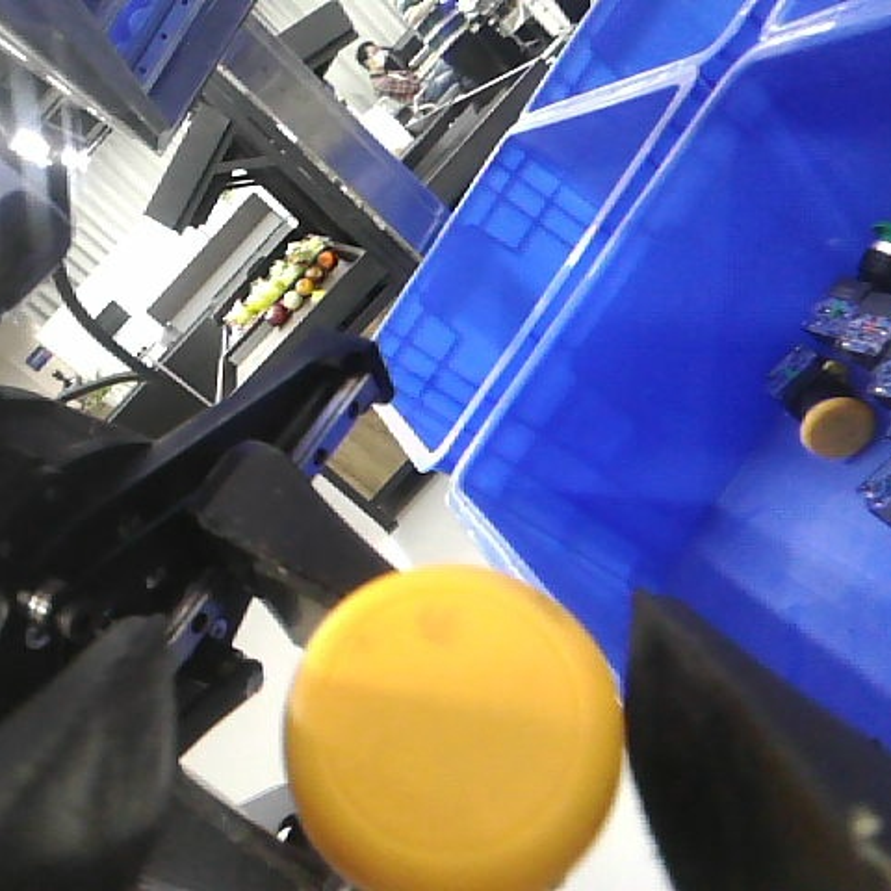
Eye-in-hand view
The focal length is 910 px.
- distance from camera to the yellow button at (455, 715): 10 centimeters
